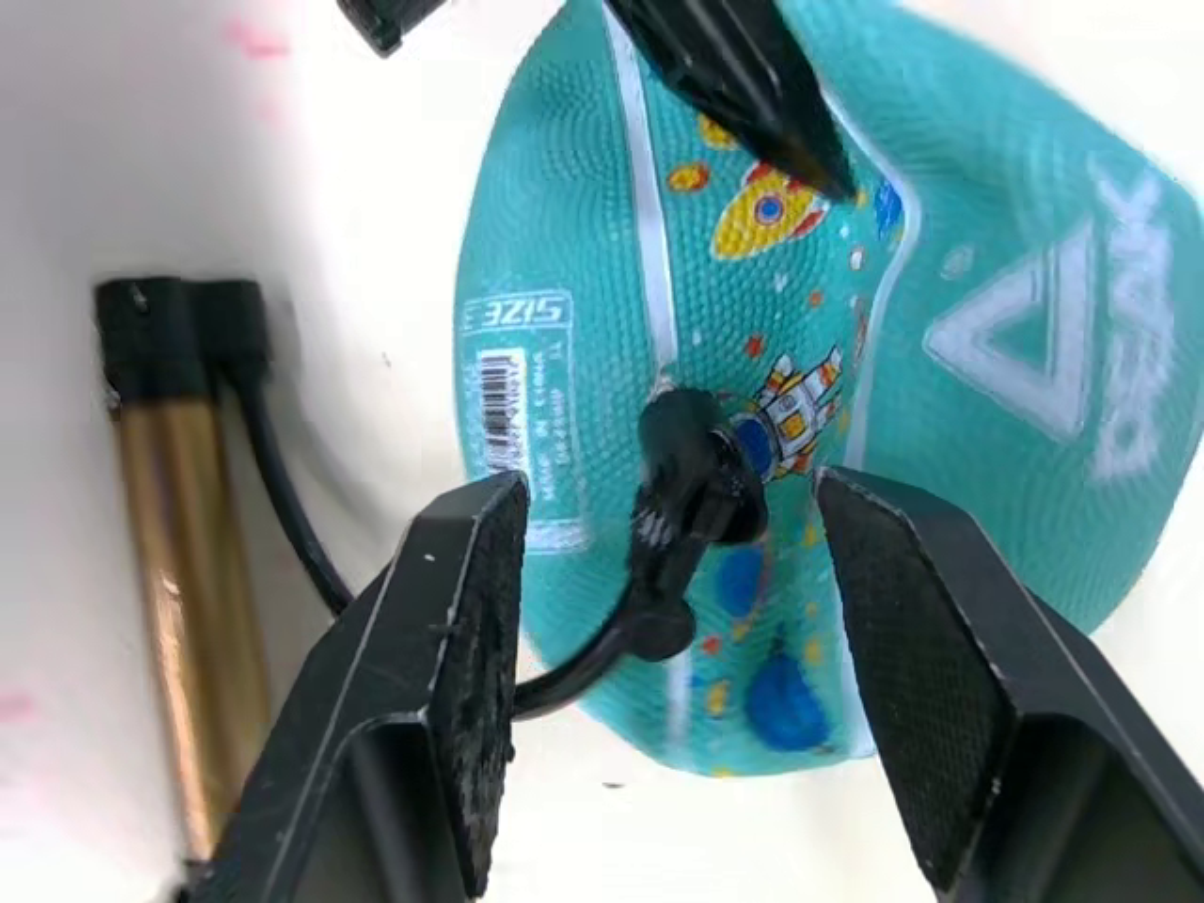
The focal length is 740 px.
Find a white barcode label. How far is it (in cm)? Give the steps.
Position in the image: (499, 367)
Edges: (483, 412), (528, 410)
Span in the image = √((528 - 483)² + (412 - 410)²) = 45 px
Actual span ≈ 1.1 cm
Distance from the camera = focal length × actual span / span in the image = 740 × 1.1 / 45 = 18.1 cm
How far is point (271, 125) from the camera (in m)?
0.247
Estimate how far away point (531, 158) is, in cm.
16.7
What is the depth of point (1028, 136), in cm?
11.7
